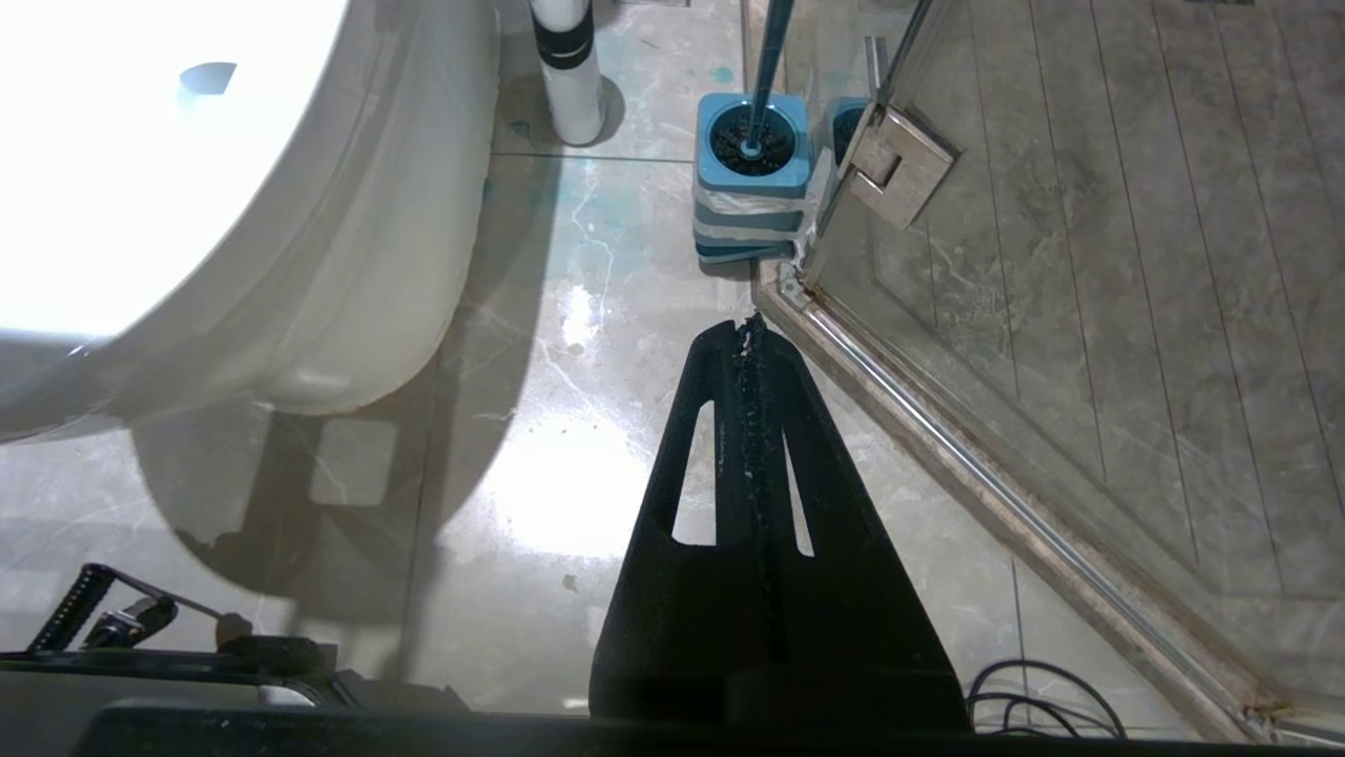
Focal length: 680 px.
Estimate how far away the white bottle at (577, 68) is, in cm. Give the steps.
Physical span ≈ 5.5 cm
Edges: (543, 74), (598, 66)
Span in pixels = √((598 − 543)² + (74 − 66)²) = 56 px
Depth = focal length × physical span / span in pixels = 680 × 5.5 / 56 = 66.8 cm
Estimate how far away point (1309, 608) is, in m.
0.462
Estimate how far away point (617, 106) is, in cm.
79.8
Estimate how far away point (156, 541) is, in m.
0.647
